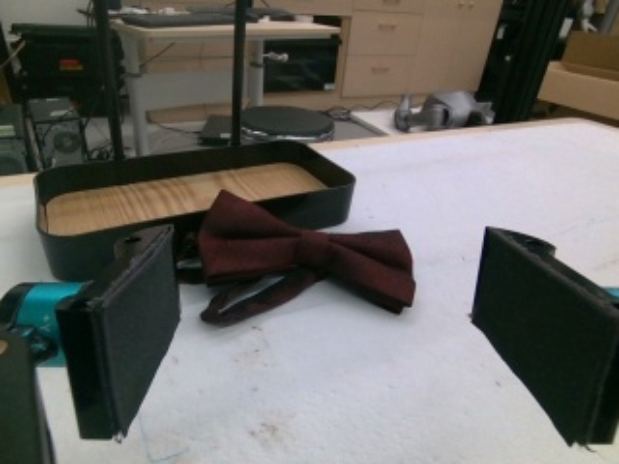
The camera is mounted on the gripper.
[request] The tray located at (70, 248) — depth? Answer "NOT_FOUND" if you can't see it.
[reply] Roughly 207mm.
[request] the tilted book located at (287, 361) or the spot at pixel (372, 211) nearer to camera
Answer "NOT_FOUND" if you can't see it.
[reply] NOT_FOUND
